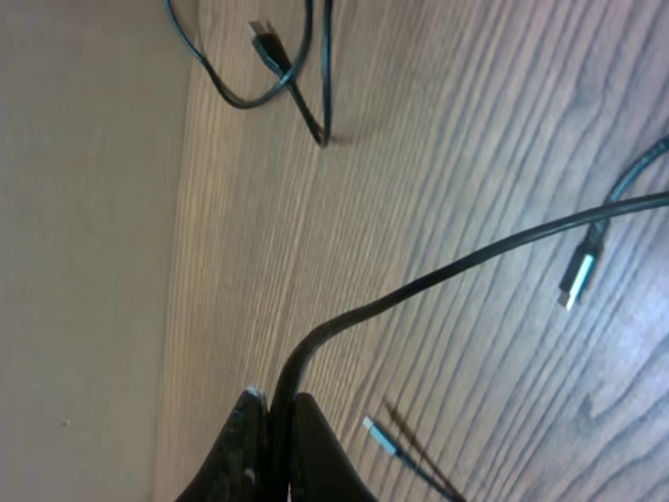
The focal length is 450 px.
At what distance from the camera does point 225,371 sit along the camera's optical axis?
440mm

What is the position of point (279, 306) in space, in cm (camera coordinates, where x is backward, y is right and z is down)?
(-37.4, -4.6, 4.6)

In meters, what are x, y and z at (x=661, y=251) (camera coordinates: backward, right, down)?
(-0.211, 0.141, 0.000)

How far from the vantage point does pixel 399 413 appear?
31.3 centimetres

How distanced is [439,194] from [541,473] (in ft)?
0.537

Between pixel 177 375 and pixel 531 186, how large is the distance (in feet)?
1.386

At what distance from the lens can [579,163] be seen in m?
0.225

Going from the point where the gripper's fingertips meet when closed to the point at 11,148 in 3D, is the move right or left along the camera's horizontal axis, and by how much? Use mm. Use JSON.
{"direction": "left", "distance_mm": 235}

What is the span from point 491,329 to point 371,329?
0.083 meters

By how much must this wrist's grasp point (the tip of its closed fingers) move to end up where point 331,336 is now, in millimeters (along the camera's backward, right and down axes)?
(-244, 7, 29)

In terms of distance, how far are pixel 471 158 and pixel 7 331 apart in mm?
404

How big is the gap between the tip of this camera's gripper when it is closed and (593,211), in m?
0.192

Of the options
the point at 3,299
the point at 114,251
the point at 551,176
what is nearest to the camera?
the point at 551,176

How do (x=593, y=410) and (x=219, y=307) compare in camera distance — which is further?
(x=219, y=307)

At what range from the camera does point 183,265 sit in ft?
1.510

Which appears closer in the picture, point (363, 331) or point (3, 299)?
point (363, 331)

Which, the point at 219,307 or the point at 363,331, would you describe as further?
the point at 219,307

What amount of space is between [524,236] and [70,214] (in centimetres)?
35.4

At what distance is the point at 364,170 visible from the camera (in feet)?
0.986

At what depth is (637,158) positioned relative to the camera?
211 mm

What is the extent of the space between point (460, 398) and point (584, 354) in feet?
0.250

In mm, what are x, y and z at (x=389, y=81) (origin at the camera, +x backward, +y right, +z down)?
(-279, 33, -103)

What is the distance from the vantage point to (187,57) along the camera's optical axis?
39.4 cm

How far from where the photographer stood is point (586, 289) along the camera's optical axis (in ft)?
0.758

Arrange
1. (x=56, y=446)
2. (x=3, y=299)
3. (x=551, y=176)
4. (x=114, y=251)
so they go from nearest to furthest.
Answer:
1. (x=551, y=176)
2. (x=3, y=299)
3. (x=114, y=251)
4. (x=56, y=446)

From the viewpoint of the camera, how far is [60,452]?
18.71 inches

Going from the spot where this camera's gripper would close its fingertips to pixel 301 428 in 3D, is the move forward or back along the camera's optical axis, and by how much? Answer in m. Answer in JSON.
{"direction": "back", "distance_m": 0.020}
